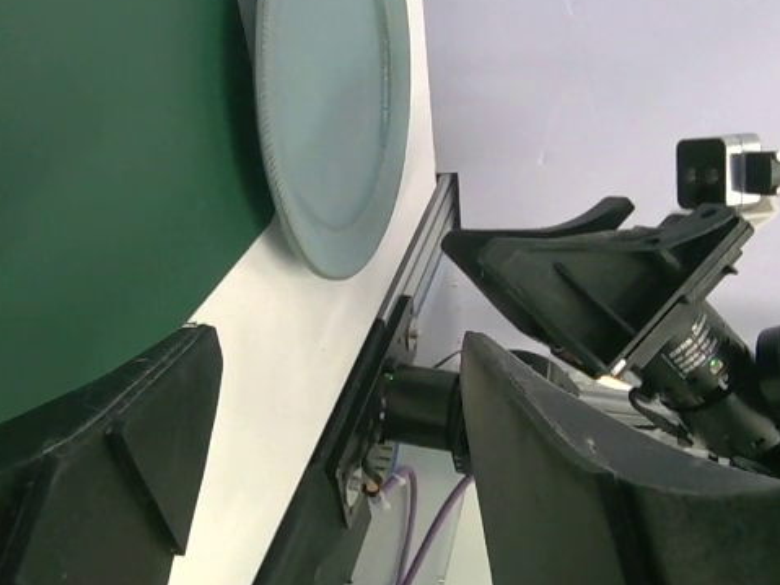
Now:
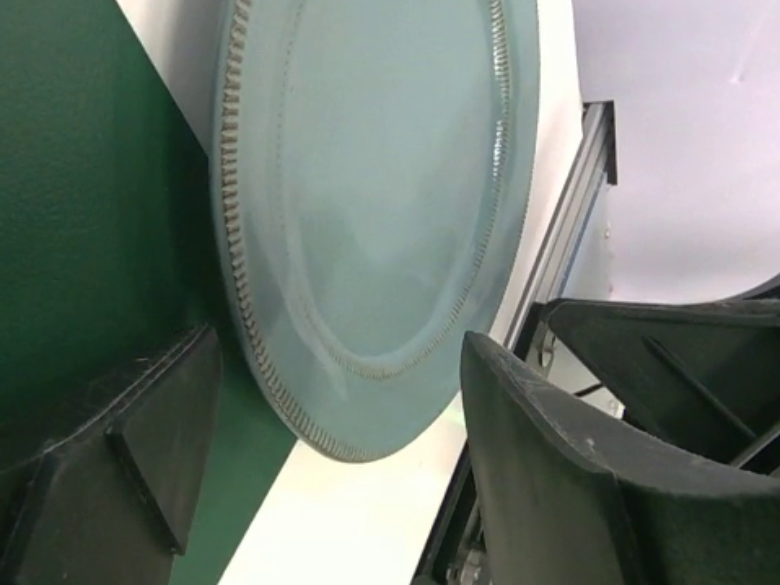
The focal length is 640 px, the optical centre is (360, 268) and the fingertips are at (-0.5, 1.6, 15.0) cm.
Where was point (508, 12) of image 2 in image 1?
[393, 39]
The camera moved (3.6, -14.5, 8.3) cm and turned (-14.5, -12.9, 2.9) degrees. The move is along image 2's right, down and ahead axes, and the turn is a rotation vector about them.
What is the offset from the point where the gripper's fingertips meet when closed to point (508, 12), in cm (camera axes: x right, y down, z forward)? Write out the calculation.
Same point in image 1: (393, 39)
Lens distortion: small
With the camera's turn undone = (393, 39) rotated by (14.5, 12.9, -2.9) degrees = (539, -187)
Disparity in y = -187 - 12 = -199 px
Pixels from centre = -187 - 268 = -455 px
Depth = (focal length * move down - pixels from centre * move ahead) / disparity = (640 * (-14.5) - (-455) * 8.3) / (-199) = (-9280 - (-3776.5)) / (-199) = -5503.5 / (-199) = 27.7 cm
Right of the camera = (x - centre x) * depth / focal length = (508 - 360) * 27.7 / 640 = 6.4 cm
Down from the camera = (y - centre y) * depth / focal length = (12 - 268) * 27.7 / 640 = -11.1 cm
From the fingertips = (right, down, depth) - fingertips = (6.4, -11.1, 27.7) - (-0.5, 1.6, 15.0) = (6.9, -12.7, 12.7) cm
Between the fingers? no
